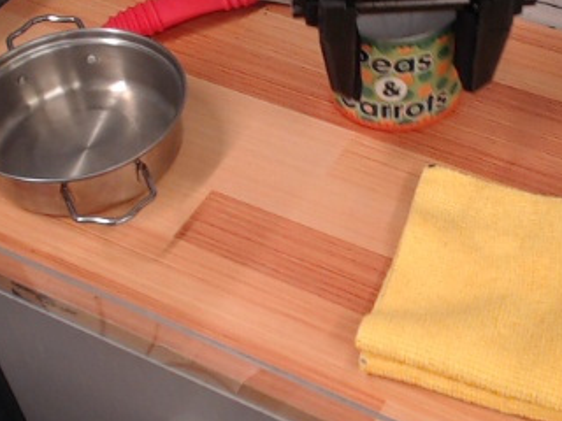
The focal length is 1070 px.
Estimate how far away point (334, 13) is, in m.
0.419
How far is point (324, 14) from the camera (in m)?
0.420
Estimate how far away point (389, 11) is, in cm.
43.4
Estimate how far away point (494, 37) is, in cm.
43.8
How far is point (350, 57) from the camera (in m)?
0.435
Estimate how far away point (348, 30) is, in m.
0.426
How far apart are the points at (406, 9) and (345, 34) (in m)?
0.028
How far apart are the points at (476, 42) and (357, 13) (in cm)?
5.3
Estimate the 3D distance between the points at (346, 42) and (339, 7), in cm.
1.7
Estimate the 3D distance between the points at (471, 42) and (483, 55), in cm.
1.0
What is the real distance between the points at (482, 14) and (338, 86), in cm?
6.7
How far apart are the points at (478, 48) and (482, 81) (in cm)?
1.9
